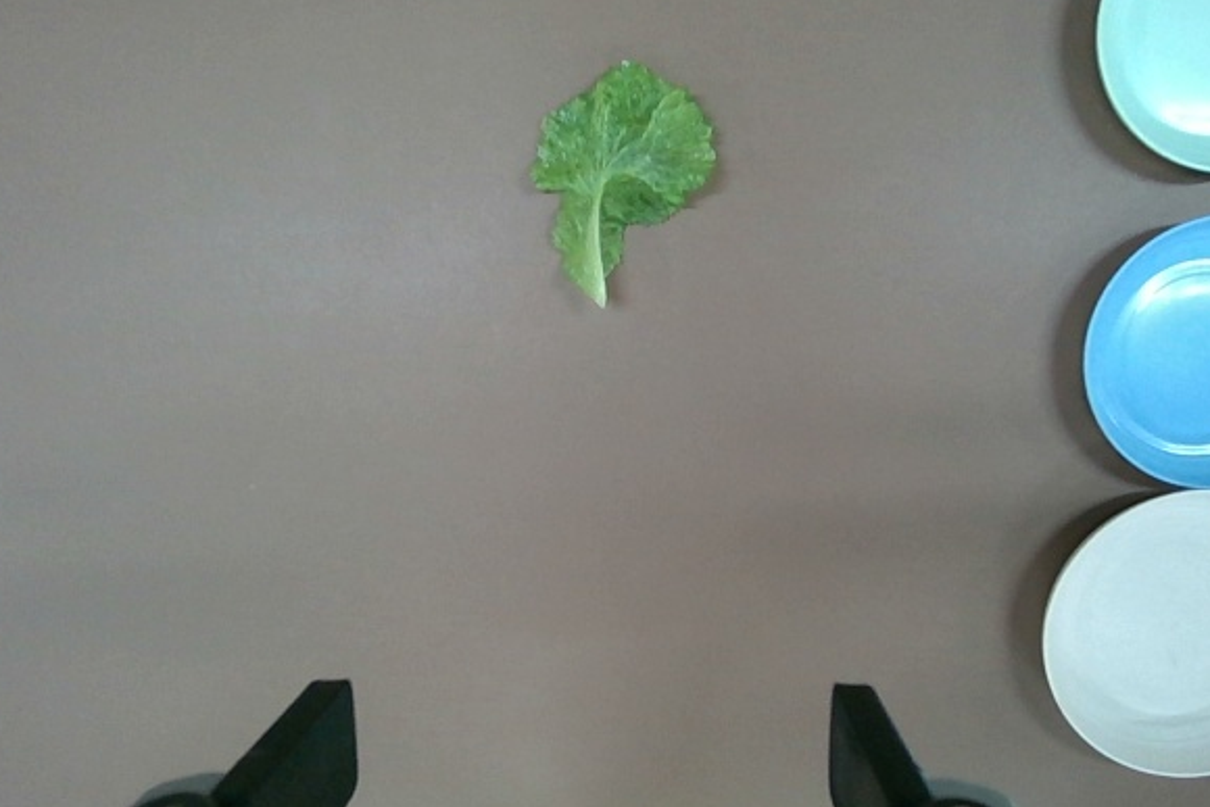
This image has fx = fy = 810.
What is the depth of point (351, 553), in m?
0.636
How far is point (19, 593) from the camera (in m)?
0.647
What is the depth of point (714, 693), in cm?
64.4
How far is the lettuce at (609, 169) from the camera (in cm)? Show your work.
Physical span ≈ 13.9 cm
Edges: (553, 238), (677, 86)
Apparent span = √((677 - 553)² + (238 - 86)²) = 196 px
Depth = focal length × physical span / apparent span = 810 × 13.9 / 196 = 57.4 cm
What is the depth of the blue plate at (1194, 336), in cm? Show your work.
Physical span ≈ 19.4 cm
Edges: (1193, 222), (1193, 486)
Apparent span = 486 - 222 = 264 px
Depth = focal length × physical span / apparent span = 810 × 19.4 / 264 = 59.5 cm
